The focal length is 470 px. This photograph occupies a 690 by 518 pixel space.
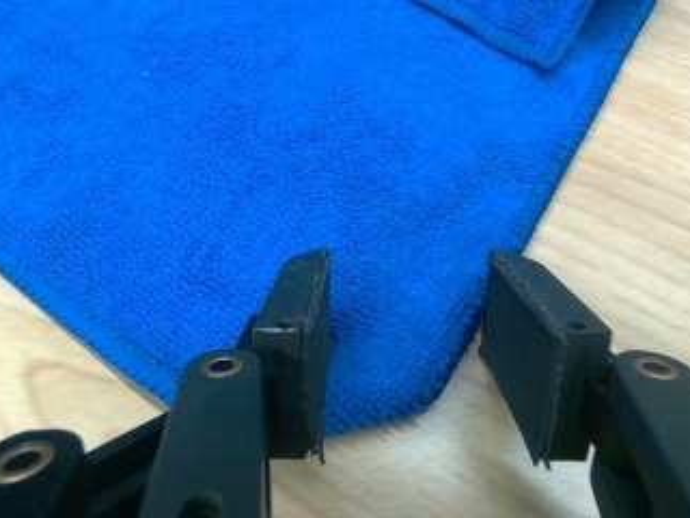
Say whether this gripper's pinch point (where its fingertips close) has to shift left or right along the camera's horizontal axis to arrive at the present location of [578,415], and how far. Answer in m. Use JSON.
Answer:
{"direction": "right", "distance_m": 0.021}

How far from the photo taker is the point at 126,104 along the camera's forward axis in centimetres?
13.6

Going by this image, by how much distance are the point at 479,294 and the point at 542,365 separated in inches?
1.09

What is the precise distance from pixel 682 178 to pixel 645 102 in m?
0.029

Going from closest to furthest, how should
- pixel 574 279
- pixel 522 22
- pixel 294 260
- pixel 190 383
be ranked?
1. pixel 190 383
2. pixel 294 260
3. pixel 574 279
4. pixel 522 22

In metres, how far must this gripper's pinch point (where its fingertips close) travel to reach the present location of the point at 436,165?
0.031

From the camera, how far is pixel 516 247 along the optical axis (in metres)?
0.102

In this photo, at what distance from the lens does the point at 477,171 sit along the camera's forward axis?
114 mm

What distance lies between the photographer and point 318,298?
0.257ft

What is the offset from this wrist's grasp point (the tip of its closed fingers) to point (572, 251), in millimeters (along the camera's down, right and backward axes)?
(-8, 45, -8)

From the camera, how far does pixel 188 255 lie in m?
0.104

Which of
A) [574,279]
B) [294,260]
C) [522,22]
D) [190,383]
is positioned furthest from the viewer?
[522,22]

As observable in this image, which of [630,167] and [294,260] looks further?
[630,167]

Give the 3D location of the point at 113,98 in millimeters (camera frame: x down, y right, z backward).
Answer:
(-47, -67, -138)

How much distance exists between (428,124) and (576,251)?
0.052 m

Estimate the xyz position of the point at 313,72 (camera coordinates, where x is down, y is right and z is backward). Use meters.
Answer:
(-0.056, -0.009, -0.141)

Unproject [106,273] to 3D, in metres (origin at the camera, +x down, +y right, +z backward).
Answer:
(0.003, -0.051, -0.103)

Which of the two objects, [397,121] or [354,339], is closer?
[354,339]

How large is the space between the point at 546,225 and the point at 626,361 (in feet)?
0.192

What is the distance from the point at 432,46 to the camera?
14.4 cm

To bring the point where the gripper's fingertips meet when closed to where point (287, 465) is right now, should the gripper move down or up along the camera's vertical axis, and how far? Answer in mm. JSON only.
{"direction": "down", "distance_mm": 38}

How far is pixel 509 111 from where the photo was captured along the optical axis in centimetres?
12.7

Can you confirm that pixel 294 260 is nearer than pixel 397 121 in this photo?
Yes

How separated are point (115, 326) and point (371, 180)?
65 mm

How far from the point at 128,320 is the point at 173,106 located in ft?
0.219

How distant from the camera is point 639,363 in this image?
0.064 m

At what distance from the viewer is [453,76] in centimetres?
13.6
